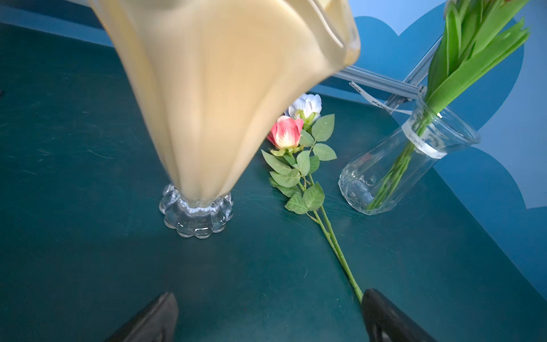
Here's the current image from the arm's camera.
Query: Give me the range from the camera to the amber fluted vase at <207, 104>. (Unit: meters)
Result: 0.087 m.
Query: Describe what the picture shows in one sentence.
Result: A cream fluted vase with a clear scalloped base, a pink and a white rose lying on a dark green surface, and a clear glass vase holding green stems are seen above two dark gripper fingers.
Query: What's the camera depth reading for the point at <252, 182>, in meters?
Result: 0.295 m.
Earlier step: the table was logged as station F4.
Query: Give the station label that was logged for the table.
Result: F4
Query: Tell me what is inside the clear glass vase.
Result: Green stems and leaves
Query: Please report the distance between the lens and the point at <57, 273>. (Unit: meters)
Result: 0.170 m.
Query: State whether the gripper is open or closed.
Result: The gripper is open.
